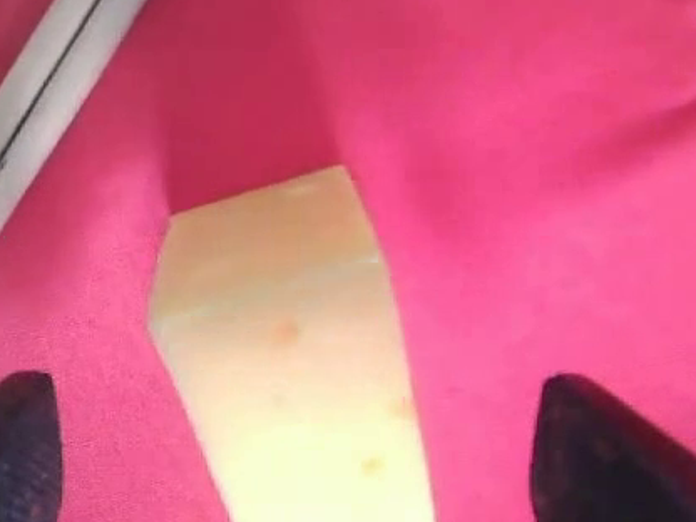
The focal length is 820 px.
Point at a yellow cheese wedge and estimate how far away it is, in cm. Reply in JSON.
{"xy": [273, 318], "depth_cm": 10.7}
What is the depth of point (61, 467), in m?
0.119
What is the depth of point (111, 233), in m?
0.151
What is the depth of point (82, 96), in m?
0.150
